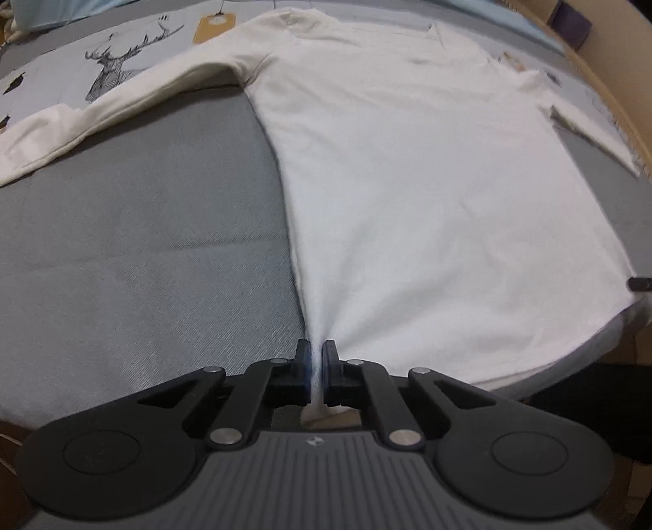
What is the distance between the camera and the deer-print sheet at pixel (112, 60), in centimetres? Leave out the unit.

28.6

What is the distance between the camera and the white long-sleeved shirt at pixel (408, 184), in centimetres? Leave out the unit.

26.0

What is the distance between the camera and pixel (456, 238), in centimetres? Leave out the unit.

24.6

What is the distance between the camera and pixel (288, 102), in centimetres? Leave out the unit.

28.0

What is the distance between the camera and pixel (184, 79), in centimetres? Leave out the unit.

24.8

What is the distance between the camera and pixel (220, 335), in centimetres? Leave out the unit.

19.0

